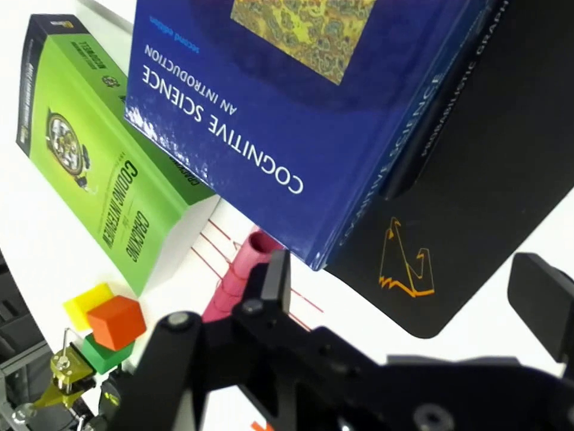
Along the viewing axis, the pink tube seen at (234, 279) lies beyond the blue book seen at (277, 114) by 17.8cm.
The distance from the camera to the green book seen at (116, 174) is 40.9cm.
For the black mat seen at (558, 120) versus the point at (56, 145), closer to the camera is the black mat seen at (558, 120).
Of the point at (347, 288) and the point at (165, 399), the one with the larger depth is the point at (347, 288).
